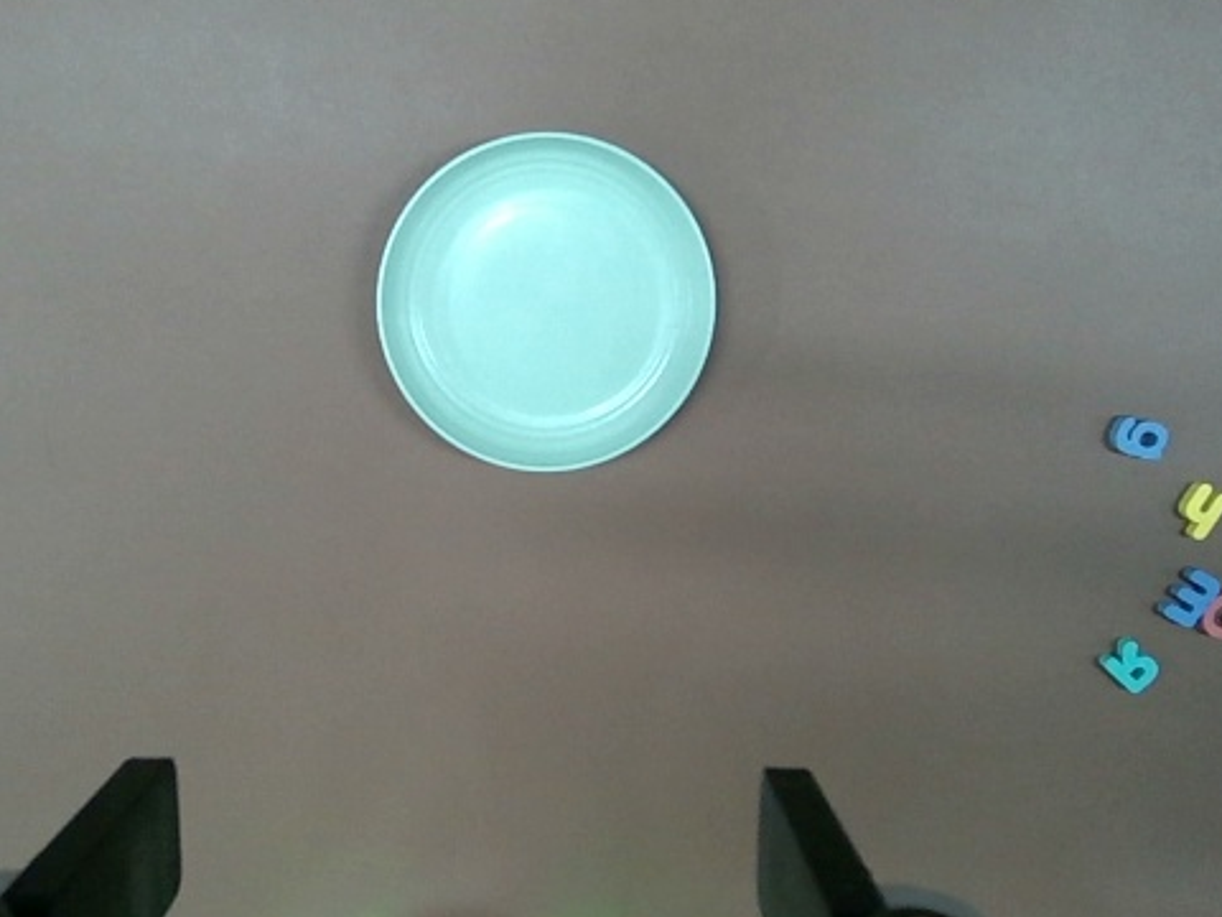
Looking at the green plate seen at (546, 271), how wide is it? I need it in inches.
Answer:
7.8 in.
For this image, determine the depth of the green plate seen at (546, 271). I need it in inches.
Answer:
23.6 in.
